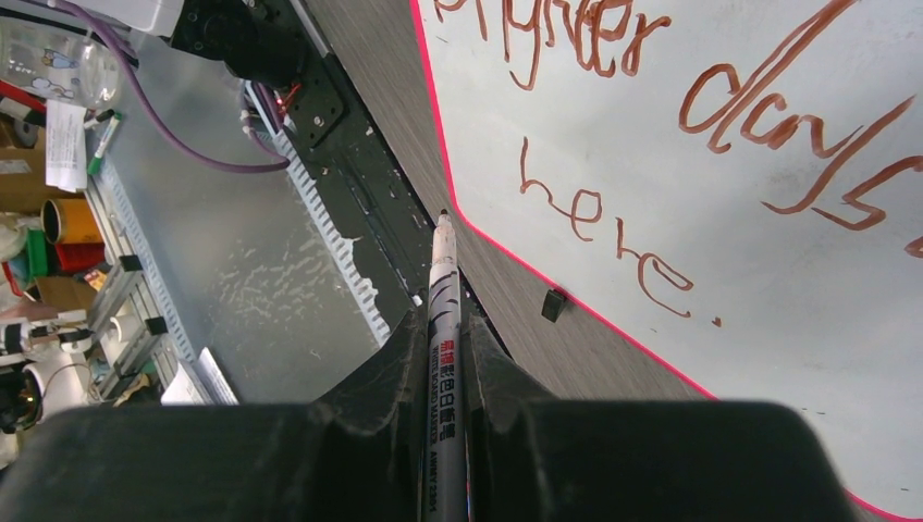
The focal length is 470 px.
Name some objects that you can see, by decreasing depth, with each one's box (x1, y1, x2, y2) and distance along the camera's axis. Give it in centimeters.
- cardboard box: [35, 276, 97, 312], 245.8 cm
- orange cup: [41, 199, 102, 244], 241.3 cm
- white paper sheet: [46, 100, 87, 192], 80.7 cm
- white paper sheet: [161, 363, 208, 406], 70.9 cm
- white paper sheet: [196, 347, 238, 406], 68.6 cm
- clear plastic container: [0, 18, 120, 110], 67.0 cm

